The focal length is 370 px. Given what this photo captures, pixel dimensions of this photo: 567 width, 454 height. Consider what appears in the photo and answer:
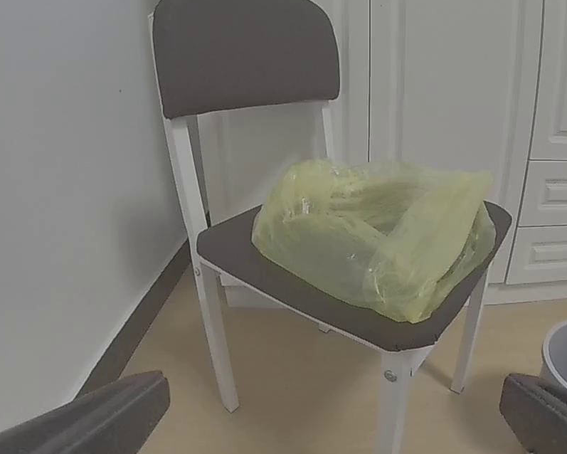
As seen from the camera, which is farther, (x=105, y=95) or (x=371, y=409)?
(x=105, y=95)

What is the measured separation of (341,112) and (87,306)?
0.697 metres

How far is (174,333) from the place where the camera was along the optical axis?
3.250ft

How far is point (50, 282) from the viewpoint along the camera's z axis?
65.3 centimetres

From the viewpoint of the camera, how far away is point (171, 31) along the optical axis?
45.0 centimetres

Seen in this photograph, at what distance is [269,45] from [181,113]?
194 mm

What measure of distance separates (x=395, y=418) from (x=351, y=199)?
314 millimetres

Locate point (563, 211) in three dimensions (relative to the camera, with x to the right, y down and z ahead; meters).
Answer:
(0.729, -0.030, 0.801)

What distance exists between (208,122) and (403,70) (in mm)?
454

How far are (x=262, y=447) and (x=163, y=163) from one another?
2.649 ft

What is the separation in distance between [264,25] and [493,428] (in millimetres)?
867

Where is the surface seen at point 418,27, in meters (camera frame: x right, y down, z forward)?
(0.277, -0.421, 0.676)

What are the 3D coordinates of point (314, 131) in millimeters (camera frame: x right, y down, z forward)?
(66, -214, 806)

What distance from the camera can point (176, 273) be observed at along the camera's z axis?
118.5 cm

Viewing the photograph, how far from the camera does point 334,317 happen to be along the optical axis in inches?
14.50

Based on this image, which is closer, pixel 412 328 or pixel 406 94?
pixel 412 328

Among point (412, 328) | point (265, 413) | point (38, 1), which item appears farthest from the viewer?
point (265, 413)

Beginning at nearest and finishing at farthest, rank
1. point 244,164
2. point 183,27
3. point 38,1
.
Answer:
point 183,27, point 38,1, point 244,164

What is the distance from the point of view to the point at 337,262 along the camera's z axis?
35.4 cm

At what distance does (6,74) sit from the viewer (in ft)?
1.689

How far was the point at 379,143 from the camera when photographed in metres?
0.802

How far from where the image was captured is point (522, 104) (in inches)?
27.86

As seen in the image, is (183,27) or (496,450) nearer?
(183,27)
